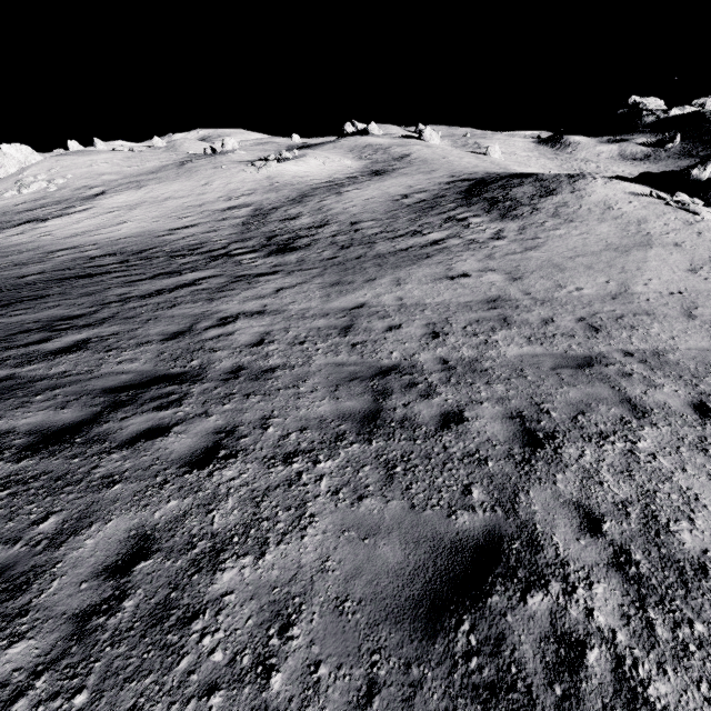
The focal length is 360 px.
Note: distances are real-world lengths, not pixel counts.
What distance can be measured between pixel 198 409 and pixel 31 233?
2974 centimetres

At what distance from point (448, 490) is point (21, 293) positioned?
15.7m

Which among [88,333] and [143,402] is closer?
[143,402]

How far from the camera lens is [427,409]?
543cm

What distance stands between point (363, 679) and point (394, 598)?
0.57 m

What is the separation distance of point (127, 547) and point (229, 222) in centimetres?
2522

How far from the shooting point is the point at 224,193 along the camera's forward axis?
32906 millimetres

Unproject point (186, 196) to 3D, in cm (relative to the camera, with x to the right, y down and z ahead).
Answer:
(-1538, -1448, 3228)

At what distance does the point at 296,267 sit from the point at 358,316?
6.38m

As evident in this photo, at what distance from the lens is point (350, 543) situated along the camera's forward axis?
10.4 ft

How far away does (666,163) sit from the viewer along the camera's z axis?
72.9 metres

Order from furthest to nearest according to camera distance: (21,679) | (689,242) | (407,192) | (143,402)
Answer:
(407,192), (689,242), (143,402), (21,679)

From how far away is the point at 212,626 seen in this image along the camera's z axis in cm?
248

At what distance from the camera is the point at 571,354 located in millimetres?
7633

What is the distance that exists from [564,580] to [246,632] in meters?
2.46

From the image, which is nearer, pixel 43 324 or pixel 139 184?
pixel 43 324

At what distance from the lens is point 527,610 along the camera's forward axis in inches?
103

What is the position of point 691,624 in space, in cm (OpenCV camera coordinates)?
(245, 196, 259)

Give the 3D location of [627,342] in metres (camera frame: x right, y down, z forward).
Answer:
(6.27, -0.30, 8.21)

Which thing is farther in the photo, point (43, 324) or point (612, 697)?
point (43, 324)

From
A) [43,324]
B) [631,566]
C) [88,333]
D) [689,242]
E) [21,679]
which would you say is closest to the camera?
[21,679]

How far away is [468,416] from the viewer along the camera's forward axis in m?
5.24

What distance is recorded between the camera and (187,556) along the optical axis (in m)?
2.99
